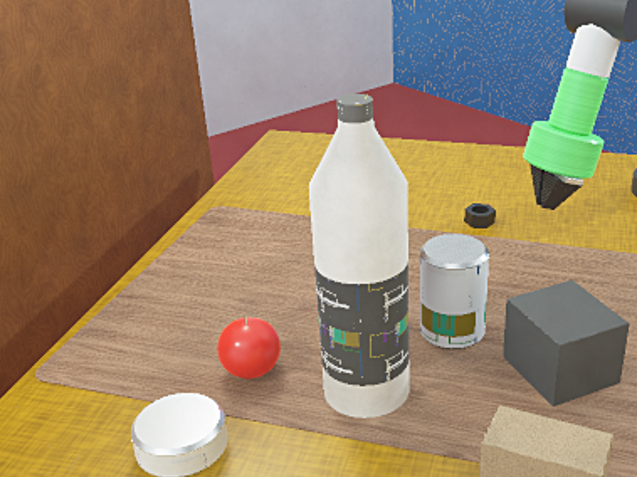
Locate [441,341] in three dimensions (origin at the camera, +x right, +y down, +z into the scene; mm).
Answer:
(136, 114, 868)

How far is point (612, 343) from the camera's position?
0.77 metres

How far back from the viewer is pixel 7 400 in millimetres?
855

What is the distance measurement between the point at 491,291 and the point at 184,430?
1.386 ft

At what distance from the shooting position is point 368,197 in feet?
2.22

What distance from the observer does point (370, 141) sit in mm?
678

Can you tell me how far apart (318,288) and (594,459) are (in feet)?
0.94

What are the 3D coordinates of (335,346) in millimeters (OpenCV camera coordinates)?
(17, 103, 758)

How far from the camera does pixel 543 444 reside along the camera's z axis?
650mm

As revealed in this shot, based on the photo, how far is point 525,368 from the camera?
81.3 cm

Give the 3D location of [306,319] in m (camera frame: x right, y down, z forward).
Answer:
(-0.012, 0.096, 0.945)

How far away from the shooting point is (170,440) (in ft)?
2.39

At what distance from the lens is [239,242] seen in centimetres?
112.5

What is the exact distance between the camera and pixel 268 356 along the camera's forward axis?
82.8 centimetres
